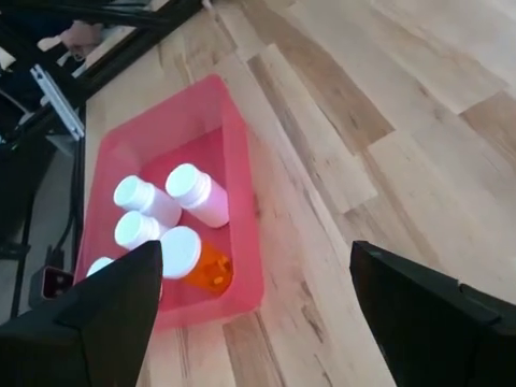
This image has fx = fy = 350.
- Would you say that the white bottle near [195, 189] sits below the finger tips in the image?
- no
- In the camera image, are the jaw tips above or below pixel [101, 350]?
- above
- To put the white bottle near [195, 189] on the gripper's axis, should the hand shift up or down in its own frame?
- down
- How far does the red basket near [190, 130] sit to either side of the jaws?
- left by 0.060 m
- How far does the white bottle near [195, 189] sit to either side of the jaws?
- left by 0.042 m
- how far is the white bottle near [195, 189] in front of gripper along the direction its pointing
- about 0.208 m
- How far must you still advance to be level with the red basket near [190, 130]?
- about 0.355 m
